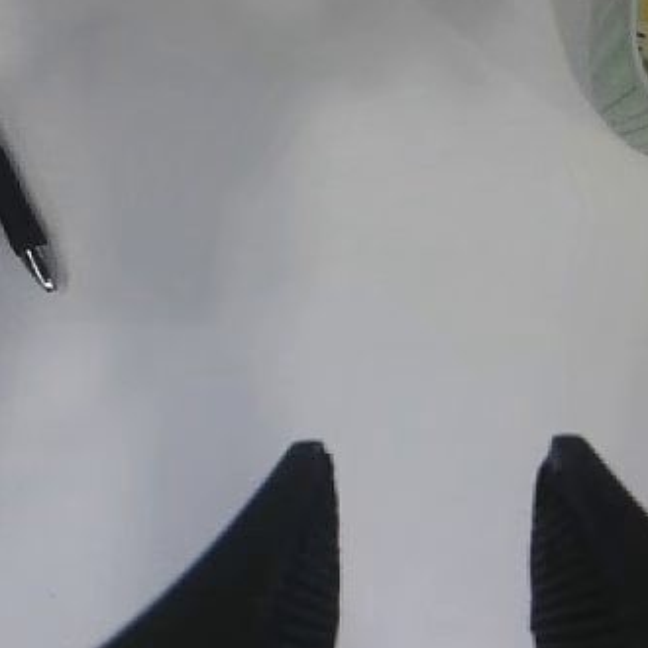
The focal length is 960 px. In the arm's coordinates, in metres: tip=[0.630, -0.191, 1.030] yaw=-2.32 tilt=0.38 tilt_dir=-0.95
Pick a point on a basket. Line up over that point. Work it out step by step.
Basket: pixel (594, 28)
Where the gripper would land: (368, 301)
Error right in the picture ≈ 0.078 m
Error up in the picture ≈ 0.097 m
Picture right, in the arm's axes = (cos(yaw), sin(yaw)) = (cos(-2.32), sin(-2.32)) = (-0.681, -0.732)
Picture up, in the arm's axes = (-sin(yaw), cos(yaw)) = (0.732, -0.681)
Move = error right × picture right + error up × picture up = 0.078 × (-0.681, -0.732) + 0.097 × (0.732, -0.681) = (0.018, -0.123) m
Goal = tip + move = (0.630, -0.191) + (0.018, -0.123) = (0.648, -0.314) m
Distance to move = √(0.018² + (-0.123)²) = 0.124 m
Lined up before moving (within 0.02 m)? 0.124 ≥ 0.02, so no
